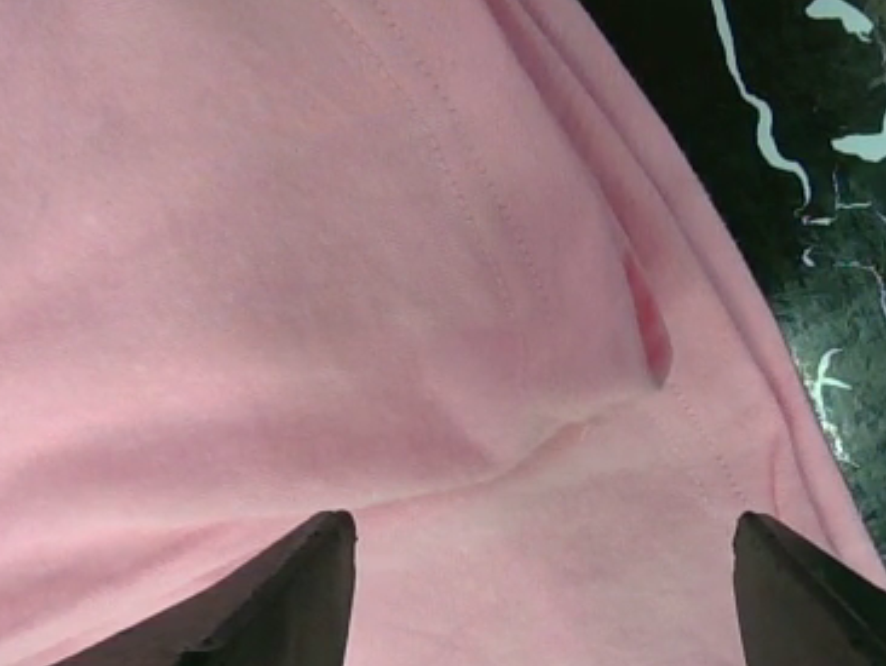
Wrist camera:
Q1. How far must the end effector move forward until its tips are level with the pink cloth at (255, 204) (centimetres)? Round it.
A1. 6

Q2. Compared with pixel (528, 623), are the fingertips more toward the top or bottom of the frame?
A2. top

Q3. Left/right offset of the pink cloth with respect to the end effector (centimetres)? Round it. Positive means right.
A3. -5

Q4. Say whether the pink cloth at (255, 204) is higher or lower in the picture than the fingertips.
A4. higher

